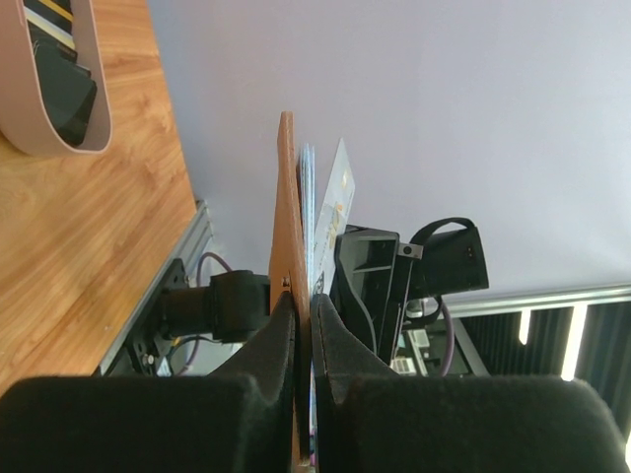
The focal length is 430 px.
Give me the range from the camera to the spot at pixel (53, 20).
342mm
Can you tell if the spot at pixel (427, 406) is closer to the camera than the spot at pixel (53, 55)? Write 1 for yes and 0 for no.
1
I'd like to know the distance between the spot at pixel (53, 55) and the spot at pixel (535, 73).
713mm
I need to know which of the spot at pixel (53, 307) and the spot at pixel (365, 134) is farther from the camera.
the spot at pixel (365, 134)
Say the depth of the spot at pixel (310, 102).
745mm
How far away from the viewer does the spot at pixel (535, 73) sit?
721mm
